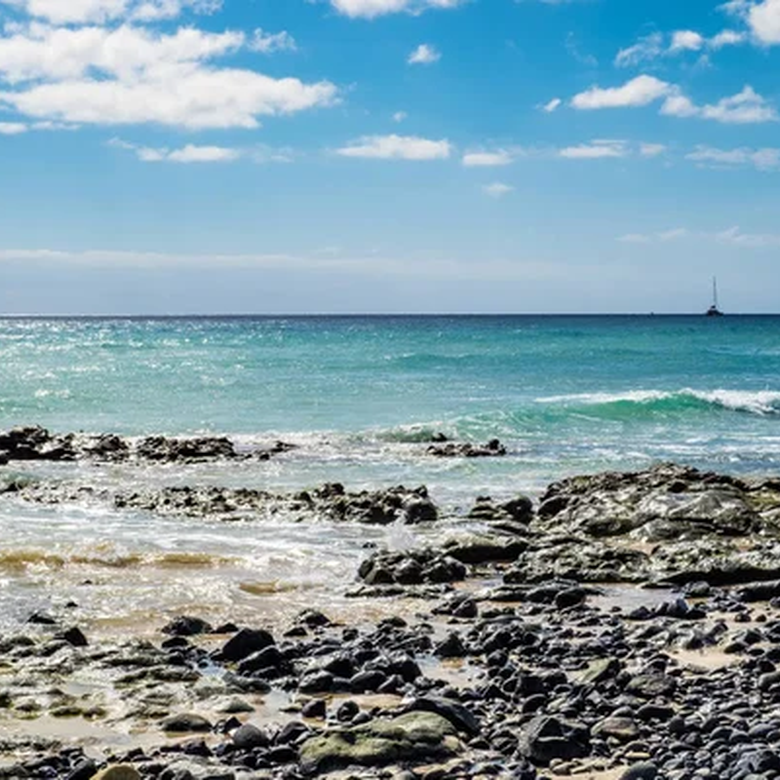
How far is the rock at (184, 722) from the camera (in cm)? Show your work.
Edge pixels: (160, 725), (212, 723)
Actual size: about 38.8 cm
Apparent size = sqrt((212 - 160)^2 + (725 - 723)^2) = 52 px
Focal length: about 1210 px
Depth = focal length * actual size / apparent size = 1210 * 38.8 / 52 = 902.8 cm
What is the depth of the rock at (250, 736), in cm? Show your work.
Edge pixels: (230, 737), (269, 737)
Actual size: about 27.6 cm
Apparent size = 269 - 230 = 39 px
Depth = focal length * actual size / apparent size = 1210 * 27.6 / 39 = 856.3 cm
